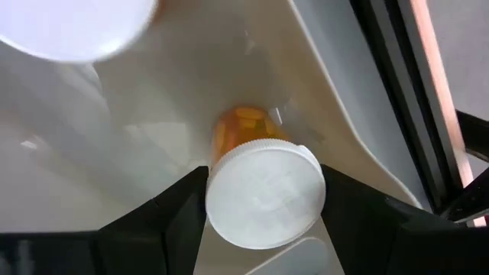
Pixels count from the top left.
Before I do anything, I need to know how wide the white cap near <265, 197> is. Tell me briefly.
4 centimetres, roughly.
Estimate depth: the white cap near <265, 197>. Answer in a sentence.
The depth is 9 centimetres.
